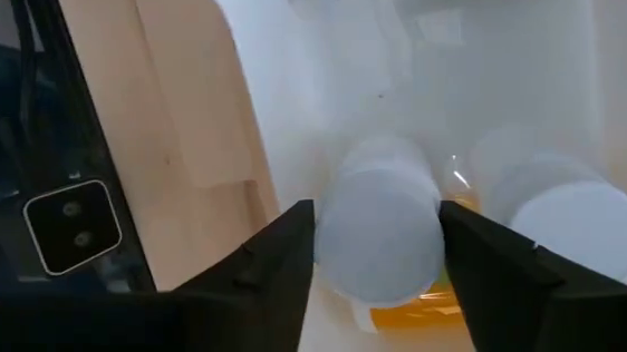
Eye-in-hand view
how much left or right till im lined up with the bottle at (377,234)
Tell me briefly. From here, 0.1 inches to the left.
